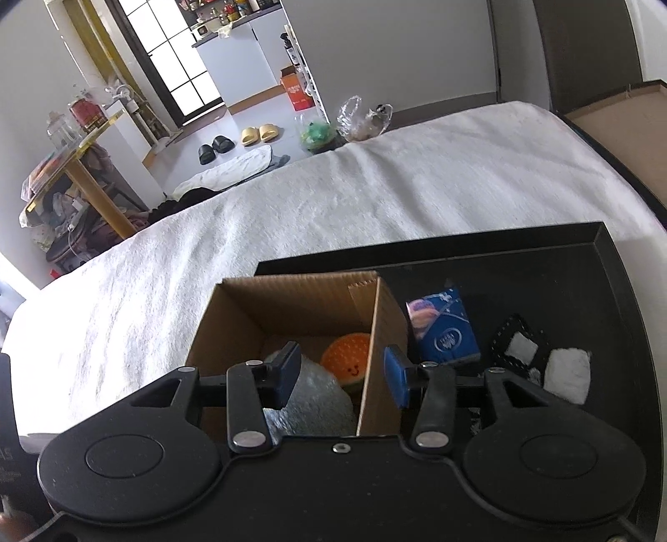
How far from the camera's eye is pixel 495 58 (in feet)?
3.482

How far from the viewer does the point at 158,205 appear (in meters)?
1.522

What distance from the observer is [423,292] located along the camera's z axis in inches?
11.46

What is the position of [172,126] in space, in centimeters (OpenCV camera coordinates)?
(-166.0, -144.6, 245.9)

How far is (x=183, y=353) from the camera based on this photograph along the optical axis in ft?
1.113

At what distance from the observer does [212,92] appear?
236.5 cm

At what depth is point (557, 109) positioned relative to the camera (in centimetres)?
41.4

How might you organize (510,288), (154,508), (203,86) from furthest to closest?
(203,86), (510,288), (154,508)

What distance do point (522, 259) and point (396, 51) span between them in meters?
1.201

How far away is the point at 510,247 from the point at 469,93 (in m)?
1.339

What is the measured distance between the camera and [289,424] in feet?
0.568

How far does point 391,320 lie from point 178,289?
352 millimetres

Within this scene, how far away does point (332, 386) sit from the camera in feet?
0.649

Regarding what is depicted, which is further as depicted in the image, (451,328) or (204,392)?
(451,328)

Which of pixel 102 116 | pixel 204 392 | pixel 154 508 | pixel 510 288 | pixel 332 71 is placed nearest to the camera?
pixel 154 508

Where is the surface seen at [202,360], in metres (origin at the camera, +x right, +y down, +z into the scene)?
(-0.112, 0.069, 0.225)

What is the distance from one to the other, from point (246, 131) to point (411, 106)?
38.09 inches

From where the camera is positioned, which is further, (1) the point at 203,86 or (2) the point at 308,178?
(1) the point at 203,86

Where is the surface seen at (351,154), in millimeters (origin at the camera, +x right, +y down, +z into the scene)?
(15, -193, 478)

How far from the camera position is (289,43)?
119.0cm

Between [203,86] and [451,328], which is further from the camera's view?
[203,86]

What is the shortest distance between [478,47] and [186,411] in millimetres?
1581

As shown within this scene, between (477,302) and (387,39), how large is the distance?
1236 mm
